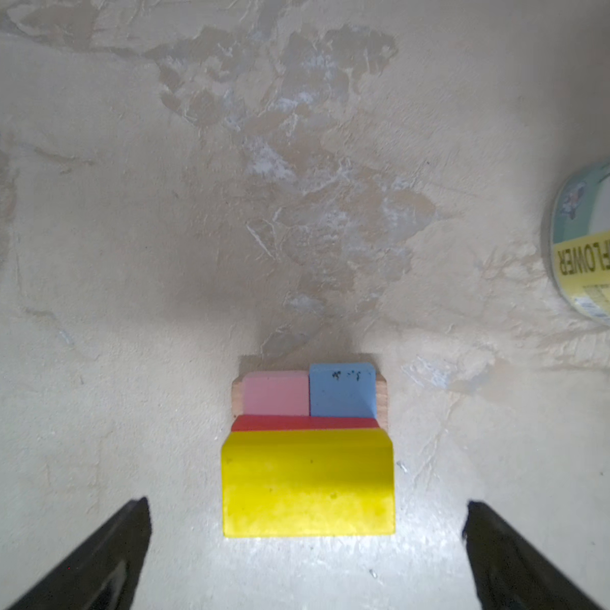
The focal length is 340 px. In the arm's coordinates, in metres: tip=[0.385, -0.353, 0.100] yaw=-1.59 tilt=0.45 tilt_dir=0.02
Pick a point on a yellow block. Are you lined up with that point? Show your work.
Yellow block: at (304, 481)
Where the gripper would land: (305, 449)
Error right in the picture ≈ 0.000 m
Error up in the picture ≈ -0.010 m
Picture right, in the arm's axes = (cos(yaw), sin(yaw)) = (cos(-1.59), sin(-1.59)) = (-0.019, -1.000)
Picture up, in the arm's axes = (-sin(yaw), cos(yaw)) = (1.000, -0.019)
Move = error right × picture right + error up × picture up = 0.000 × (-0.019, -1.000) + (-0.010) × (1.000, -0.019) = (-0.010, 0.000) m
New position = tip + move = (0.385, -0.353) + (-0.010, 0.000) = (0.375, -0.353) m
Length of the move = √((-0.010)² + 0.000²) = 0.010 m
Lined up (within 0.02 m)? 0.010 < 0.02, so yes
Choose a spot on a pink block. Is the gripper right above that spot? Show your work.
Pink block: at (273, 390)
Where the gripper would land: (305, 449)
Error right in the picture ≈ -0.014 m
Error up in the picture ≈ 0.011 m
Picture right, in the arm's axes = (cos(yaw), sin(yaw)) = (cos(-1.59), sin(-1.59)) = (-0.019, -1.000)
Picture up, in the arm's axes = (-sin(yaw), cos(yaw)) = (1.000, -0.019)
Move = error right × picture right + error up × picture up = -0.014 × (-0.019, -1.000) + 0.011 × (1.000, -0.019) = (0.011, 0.014) m
New position = tip + move = (0.385, -0.353) + (0.011, 0.014) = (0.396, -0.339) m
Length of the move = √(0.011² + 0.014²) = 0.018 m
Lined up (within 0.02 m)? 0.018 < 0.02, so yes
